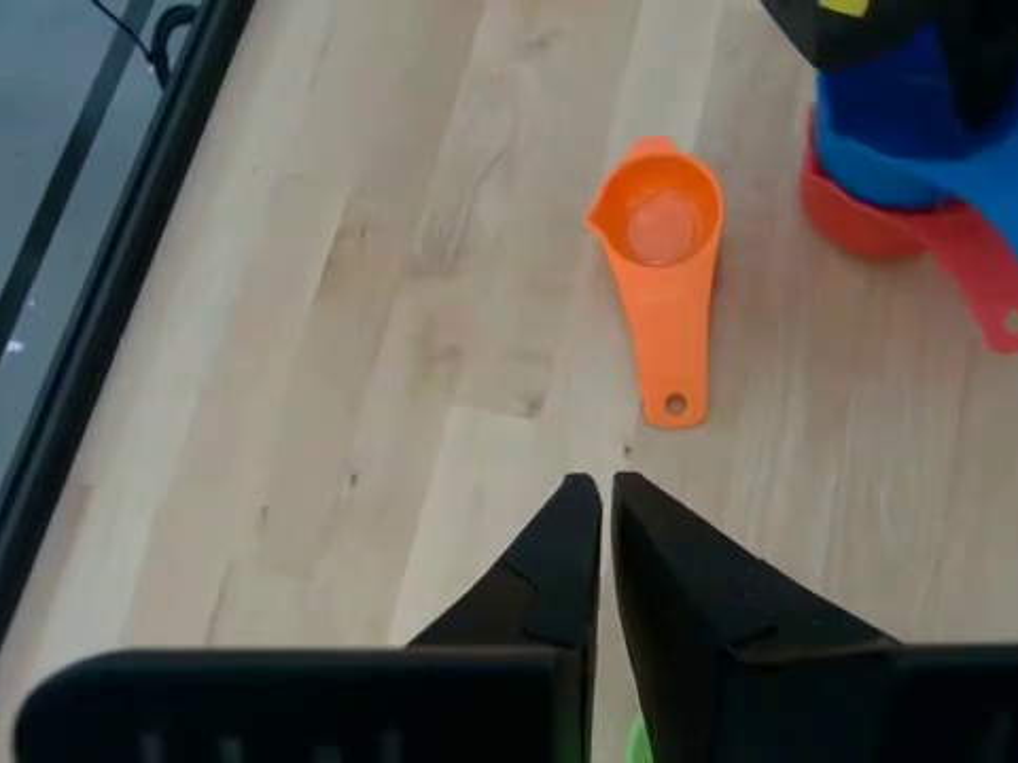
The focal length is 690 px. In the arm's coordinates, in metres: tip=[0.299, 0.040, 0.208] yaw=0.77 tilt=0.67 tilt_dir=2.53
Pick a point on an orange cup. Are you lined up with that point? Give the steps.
Orange cup: at (660, 213)
Spot straight below the gripper: (643, 574)
Offset right in the image ≈ 0.016 m
Offset up in the image ≈ 0.178 m
Image right, in the arm's axes = (cos(yaw), sin(yaw)) = (cos(0.77), sin(0.77)) = (0.718, 0.696)
Image up, in the arm's axes = (-sin(yaw), cos(yaw)) = (-0.696, 0.718)
Move = offset right × image right + offset up × image up = 0.016 × (0.718, 0.696) + 0.178 × (-0.696, 0.718) = (-0.112, 0.139) m
Target = tip + move = (0.299, 0.040) + (-0.112, 0.139) = (0.187, 0.179) m
Distance to move = √((-0.112)² + 0.139²) = 0.179 m
Lined up (within 0.02 m)? 0.179 ≥ 0.02, so no
